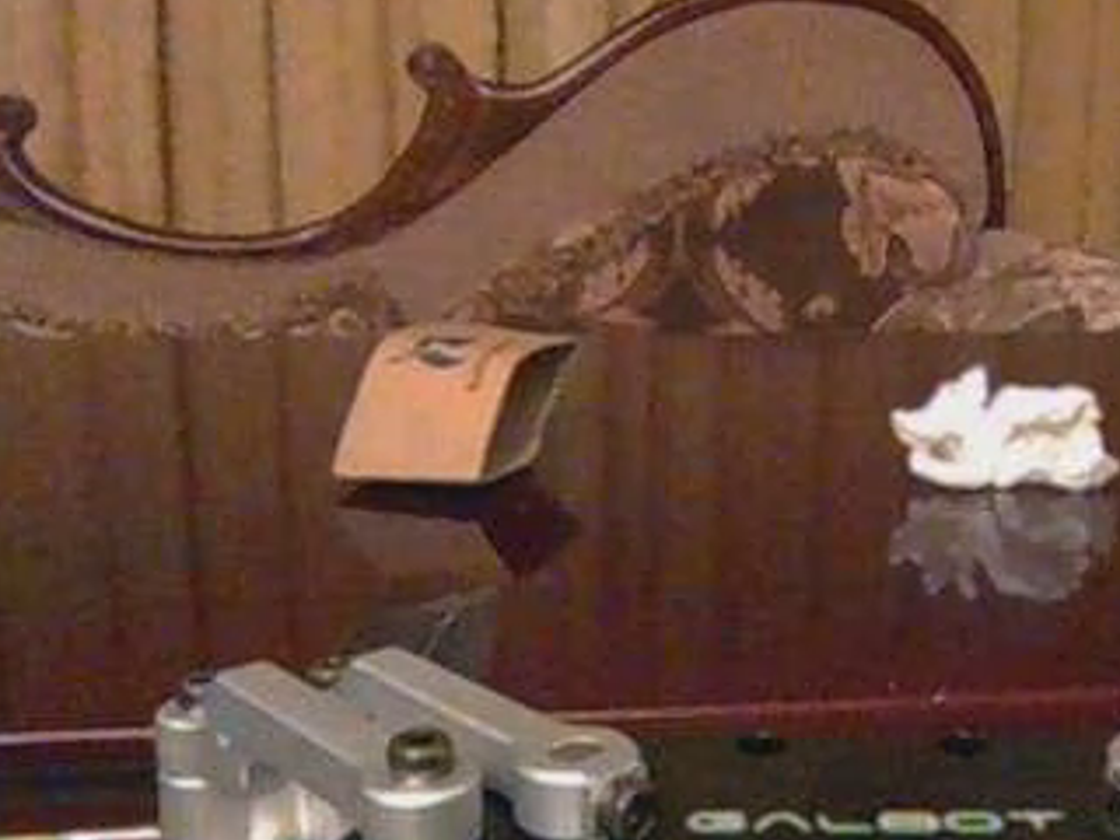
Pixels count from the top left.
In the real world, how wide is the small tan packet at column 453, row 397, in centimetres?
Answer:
Approximately 7.6 cm.
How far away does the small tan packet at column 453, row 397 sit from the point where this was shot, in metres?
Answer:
Approximately 0.501 m.
